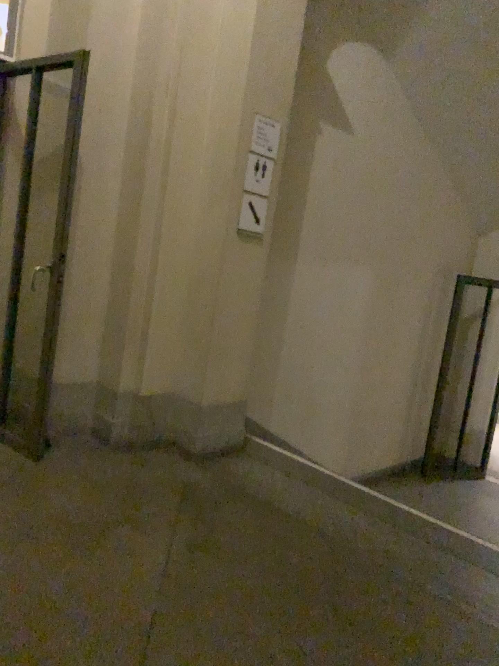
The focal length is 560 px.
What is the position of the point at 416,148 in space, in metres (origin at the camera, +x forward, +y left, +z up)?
(5.00, -1.50, 1.58)

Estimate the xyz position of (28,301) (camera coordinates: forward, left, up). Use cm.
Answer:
(319, 126, 14)

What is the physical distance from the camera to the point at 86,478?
2822mm

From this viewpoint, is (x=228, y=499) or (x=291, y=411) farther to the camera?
(x=291, y=411)

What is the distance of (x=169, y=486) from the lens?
9.40 feet

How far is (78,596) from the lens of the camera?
189 cm

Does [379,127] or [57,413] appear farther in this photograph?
[379,127]

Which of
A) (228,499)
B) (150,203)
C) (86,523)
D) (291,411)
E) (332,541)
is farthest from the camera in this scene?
(291,411)

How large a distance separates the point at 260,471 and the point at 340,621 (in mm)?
1337

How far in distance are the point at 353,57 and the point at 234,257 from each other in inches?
82.3

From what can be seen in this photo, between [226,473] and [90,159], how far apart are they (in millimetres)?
1953

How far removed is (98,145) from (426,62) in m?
2.86

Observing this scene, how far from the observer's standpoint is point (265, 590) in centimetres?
209

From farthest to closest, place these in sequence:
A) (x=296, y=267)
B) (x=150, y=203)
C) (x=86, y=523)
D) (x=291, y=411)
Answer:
(x=291, y=411)
(x=296, y=267)
(x=150, y=203)
(x=86, y=523)

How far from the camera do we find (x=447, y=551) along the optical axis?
265 centimetres

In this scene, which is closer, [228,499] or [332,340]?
[228,499]

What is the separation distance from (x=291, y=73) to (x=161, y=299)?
158cm

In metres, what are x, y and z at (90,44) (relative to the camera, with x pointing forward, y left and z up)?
(3.15, 0.89, 1.59)

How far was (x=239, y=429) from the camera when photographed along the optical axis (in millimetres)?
3562

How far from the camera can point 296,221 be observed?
163 inches

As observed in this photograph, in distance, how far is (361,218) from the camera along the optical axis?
470cm

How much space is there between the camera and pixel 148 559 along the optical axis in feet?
7.14

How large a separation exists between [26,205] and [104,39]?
3.43ft
